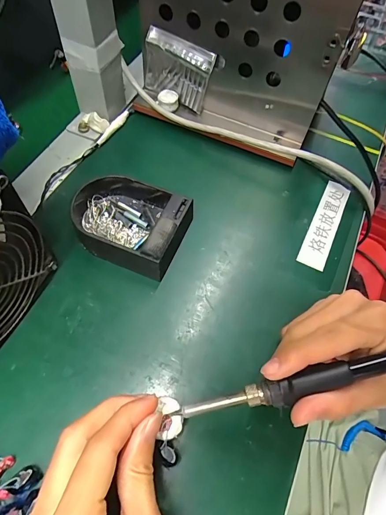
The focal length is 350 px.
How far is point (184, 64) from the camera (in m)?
0.37
